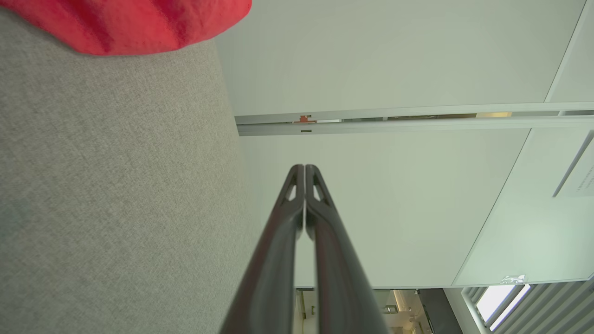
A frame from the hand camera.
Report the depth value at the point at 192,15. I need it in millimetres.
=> 166 millimetres
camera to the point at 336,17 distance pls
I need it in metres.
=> 0.578 metres
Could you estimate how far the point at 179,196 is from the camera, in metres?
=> 0.232 metres
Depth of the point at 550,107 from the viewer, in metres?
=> 0.610 metres
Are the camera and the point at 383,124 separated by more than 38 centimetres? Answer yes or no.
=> Yes
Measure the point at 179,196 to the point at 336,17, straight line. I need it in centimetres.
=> 57.4 centimetres
